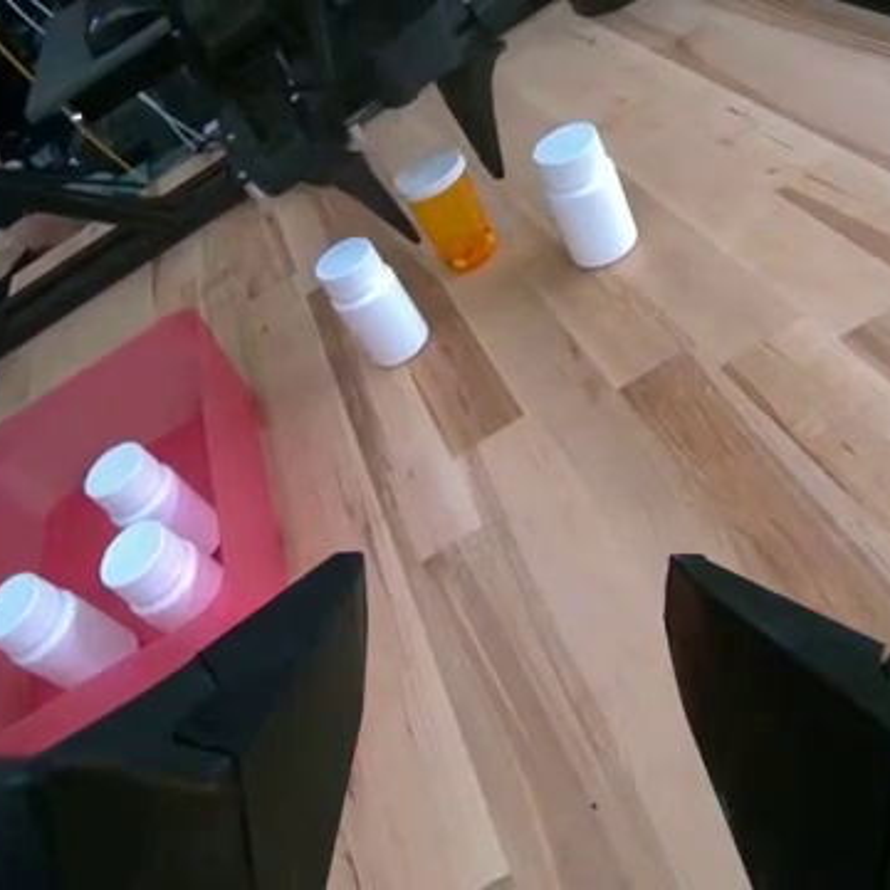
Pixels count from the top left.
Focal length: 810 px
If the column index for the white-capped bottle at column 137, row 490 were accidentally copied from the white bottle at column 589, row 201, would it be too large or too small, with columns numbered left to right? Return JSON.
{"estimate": "too large"}

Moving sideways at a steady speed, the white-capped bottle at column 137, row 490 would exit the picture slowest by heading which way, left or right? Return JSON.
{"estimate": "right"}

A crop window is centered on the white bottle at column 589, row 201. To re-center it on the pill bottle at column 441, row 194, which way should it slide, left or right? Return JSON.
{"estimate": "left"}

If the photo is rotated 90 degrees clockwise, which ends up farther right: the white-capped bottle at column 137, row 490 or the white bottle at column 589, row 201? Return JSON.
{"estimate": "the white bottle"}

